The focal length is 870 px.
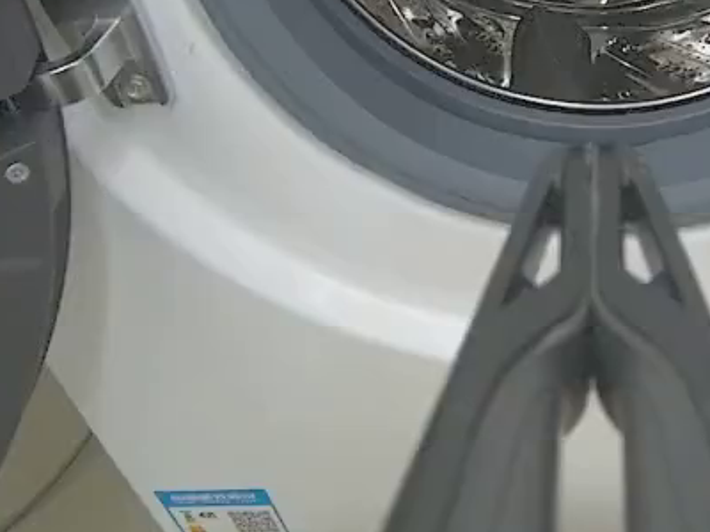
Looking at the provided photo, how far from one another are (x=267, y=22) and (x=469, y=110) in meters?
0.131

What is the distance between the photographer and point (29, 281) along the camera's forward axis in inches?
14.89

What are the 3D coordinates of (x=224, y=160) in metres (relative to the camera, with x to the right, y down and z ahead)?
(-0.058, -0.048, 0.421)

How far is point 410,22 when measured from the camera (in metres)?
0.453

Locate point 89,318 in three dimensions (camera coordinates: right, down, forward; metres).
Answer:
(-0.125, 0.023, 0.485)

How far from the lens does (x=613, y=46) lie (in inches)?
17.14

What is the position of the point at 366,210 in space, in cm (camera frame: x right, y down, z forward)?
(0.5, -2.6, 42.7)

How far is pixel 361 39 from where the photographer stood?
1.432ft

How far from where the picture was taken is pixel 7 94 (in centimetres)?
33.8

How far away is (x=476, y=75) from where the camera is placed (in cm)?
46.2

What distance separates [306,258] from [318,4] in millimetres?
123

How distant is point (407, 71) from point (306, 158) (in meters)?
0.075

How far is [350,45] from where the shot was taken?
42.5 cm

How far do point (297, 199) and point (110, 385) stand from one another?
160mm

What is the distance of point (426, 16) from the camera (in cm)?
45.2

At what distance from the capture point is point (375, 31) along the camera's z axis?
451 millimetres
